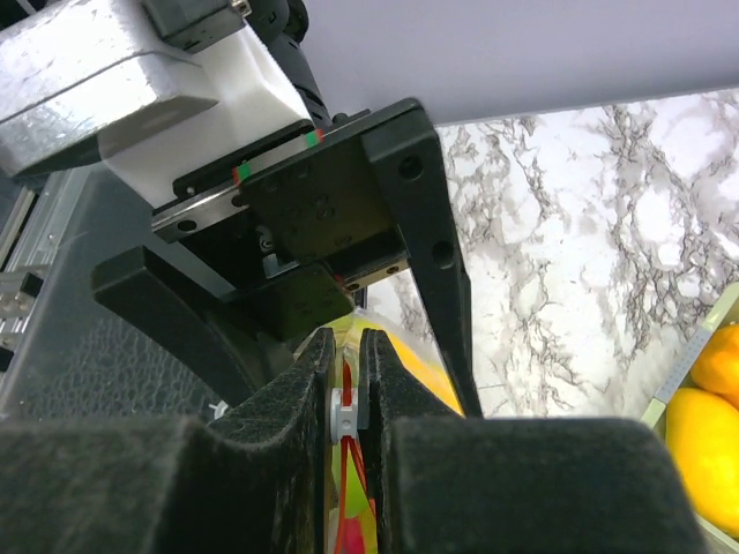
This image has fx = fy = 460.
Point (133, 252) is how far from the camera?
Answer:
138 mm.
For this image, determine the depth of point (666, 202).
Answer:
538 mm.
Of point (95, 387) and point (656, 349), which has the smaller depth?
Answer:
Point (656, 349).
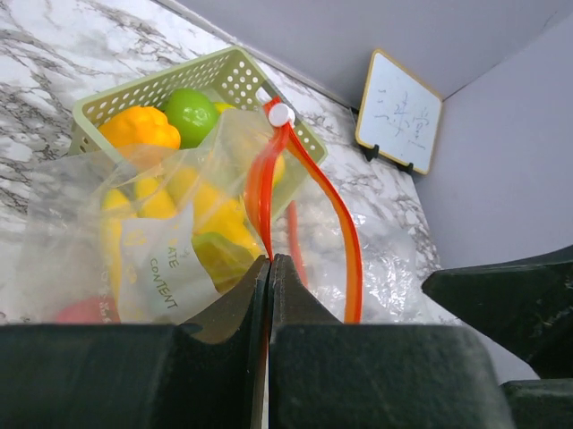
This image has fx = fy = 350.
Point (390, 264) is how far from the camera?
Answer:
672 mm.
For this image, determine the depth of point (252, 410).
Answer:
71 mm.
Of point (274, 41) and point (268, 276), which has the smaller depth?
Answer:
Point (268, 276).
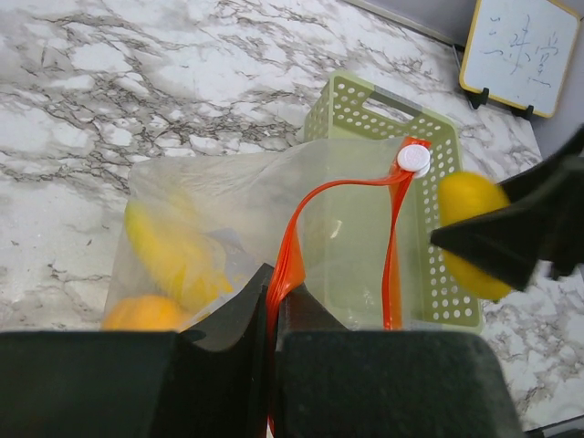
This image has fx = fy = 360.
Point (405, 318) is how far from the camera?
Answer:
456 mm.
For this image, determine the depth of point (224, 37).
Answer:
476 mm.
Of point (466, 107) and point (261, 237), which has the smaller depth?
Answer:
Point (261, 237).
